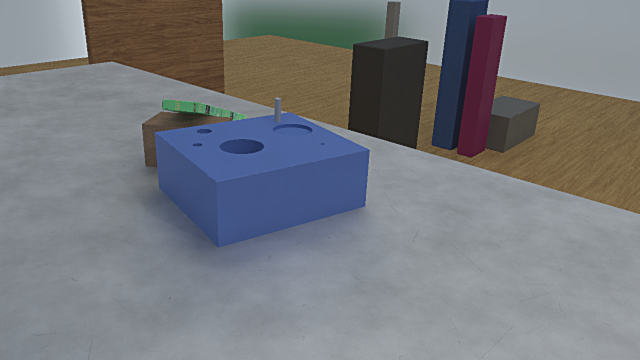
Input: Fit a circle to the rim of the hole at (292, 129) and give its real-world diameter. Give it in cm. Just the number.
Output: 4.1
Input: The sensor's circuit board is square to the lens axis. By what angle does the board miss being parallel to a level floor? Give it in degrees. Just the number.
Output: 67
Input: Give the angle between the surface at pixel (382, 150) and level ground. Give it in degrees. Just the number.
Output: 0
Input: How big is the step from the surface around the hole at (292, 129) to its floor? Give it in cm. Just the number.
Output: 0.4
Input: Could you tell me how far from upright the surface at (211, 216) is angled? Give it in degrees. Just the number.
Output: 0
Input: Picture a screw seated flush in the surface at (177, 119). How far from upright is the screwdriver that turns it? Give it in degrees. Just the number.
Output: 0
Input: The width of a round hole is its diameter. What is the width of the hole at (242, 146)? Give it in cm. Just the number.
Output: 4.2
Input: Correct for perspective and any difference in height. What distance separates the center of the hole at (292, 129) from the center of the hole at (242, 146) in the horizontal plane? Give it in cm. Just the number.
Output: 7.2
